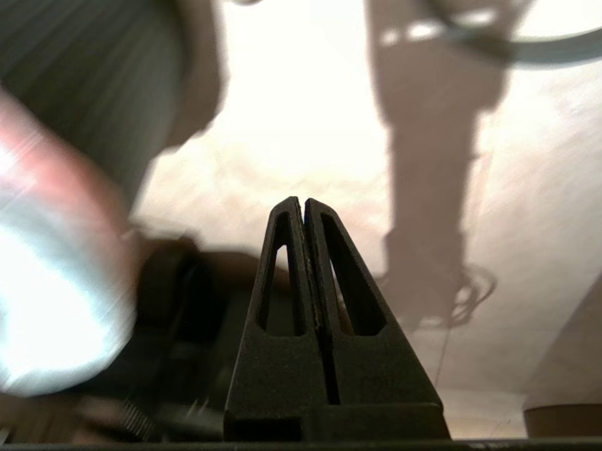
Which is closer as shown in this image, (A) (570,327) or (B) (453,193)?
(B) (453,193)

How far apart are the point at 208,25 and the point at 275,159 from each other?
0.155 metres

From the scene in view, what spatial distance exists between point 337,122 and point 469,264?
30.9 cm

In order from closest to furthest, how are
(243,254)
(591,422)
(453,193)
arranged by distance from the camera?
(453,193)
(243,254)
(591,422)

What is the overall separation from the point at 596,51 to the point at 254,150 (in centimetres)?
30.5

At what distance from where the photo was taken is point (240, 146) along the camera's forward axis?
1.429ft

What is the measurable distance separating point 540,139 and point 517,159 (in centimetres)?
2.9

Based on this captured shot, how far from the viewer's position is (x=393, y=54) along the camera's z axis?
1.123 ft

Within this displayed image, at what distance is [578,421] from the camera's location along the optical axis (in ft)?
3.075

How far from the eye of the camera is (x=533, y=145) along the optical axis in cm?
40.5

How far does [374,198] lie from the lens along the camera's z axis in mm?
486

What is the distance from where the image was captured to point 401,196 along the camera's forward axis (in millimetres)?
481

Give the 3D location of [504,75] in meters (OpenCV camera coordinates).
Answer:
(0.169, -0.126, 0.349)

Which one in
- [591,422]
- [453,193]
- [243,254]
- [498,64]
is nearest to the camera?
[498,64]

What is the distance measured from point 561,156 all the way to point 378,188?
179mm

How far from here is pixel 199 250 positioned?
1.962 feet

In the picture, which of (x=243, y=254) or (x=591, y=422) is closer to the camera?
(x=243, y=254)

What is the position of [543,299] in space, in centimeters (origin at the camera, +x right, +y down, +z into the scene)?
(36.6, 11.2, 63.5)

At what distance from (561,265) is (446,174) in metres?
0.246

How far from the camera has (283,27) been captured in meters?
0.330

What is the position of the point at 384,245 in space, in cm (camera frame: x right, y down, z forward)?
(11.1, 2.8, 56.0)

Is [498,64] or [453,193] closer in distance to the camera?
[498,64]

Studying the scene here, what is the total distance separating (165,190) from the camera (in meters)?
0.501
